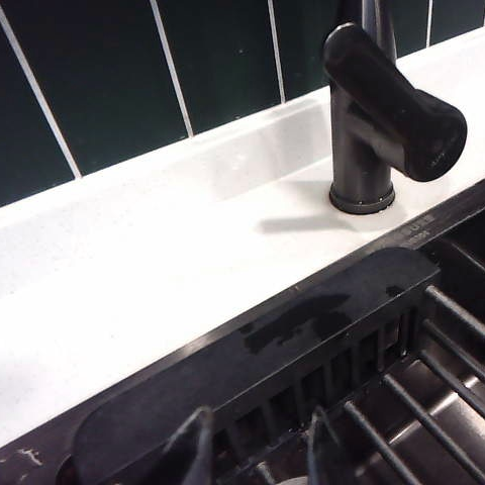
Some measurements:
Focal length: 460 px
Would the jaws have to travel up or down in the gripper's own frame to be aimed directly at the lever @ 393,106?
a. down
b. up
b
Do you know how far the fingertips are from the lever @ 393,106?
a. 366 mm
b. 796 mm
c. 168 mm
c
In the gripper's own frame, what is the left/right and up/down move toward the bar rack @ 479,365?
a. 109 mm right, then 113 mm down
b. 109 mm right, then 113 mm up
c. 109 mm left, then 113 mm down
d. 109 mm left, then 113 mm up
a
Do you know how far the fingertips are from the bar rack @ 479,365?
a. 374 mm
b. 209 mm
b
